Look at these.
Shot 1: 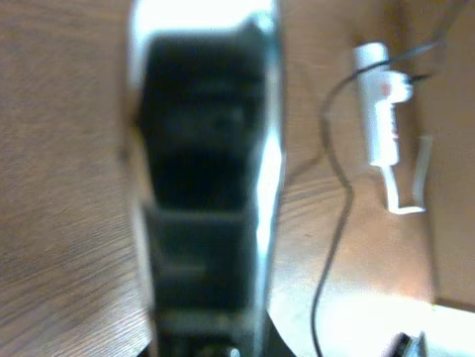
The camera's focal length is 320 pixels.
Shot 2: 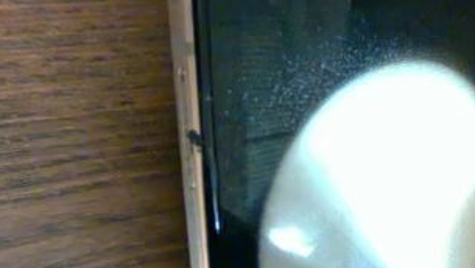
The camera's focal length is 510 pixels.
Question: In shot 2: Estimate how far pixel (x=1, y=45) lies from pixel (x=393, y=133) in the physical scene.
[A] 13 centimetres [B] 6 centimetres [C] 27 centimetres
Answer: B

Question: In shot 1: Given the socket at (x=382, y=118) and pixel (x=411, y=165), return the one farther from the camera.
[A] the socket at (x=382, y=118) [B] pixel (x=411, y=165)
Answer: B

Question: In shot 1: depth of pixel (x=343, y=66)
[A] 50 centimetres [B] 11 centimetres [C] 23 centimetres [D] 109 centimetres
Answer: A

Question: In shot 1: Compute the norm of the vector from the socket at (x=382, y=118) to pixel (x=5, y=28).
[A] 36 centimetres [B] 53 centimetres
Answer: B

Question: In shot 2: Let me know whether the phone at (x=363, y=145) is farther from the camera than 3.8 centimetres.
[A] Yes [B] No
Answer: A

